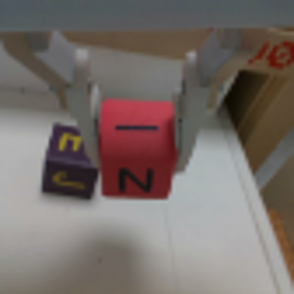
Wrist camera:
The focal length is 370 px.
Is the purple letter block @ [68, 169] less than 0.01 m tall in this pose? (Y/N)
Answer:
N
